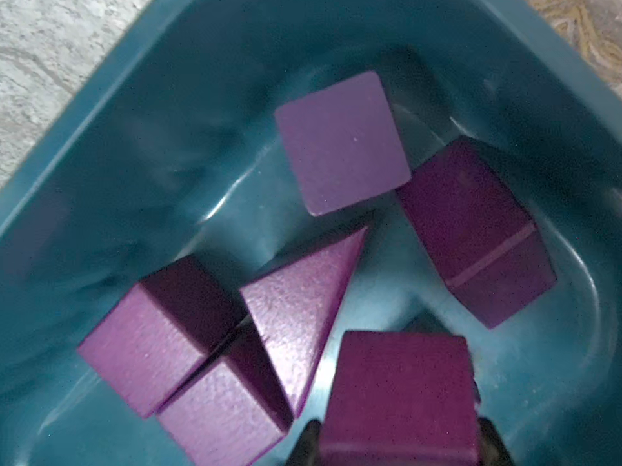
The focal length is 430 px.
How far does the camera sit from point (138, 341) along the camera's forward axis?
5.55 inches

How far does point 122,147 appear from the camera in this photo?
0.11 meters

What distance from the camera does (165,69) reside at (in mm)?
96

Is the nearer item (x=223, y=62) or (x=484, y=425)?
(x=484, y=425)

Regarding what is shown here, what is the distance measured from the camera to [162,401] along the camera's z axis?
0.471 feet

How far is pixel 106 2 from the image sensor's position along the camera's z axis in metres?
0.16

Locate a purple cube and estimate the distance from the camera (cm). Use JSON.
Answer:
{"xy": [401, 457], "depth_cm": 7.9}

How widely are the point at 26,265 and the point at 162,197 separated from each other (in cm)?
3.6

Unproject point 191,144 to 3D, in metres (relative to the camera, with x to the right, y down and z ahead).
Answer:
(-0.032, -0.024, 0.128)

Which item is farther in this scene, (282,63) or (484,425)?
(282,63)

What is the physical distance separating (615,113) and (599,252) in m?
0.07

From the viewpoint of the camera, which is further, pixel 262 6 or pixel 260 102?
pixel 260 102

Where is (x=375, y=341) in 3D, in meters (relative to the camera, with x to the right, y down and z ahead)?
(0.015, 0.023, 0.099)

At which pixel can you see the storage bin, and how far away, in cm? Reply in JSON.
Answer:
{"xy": [109, 192], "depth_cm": 11.8}

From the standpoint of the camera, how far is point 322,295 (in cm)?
12.5

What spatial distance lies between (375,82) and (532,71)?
1.72 inches

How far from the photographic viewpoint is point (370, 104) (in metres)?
0.11

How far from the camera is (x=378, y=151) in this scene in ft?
0.37

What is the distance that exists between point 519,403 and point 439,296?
0.05m
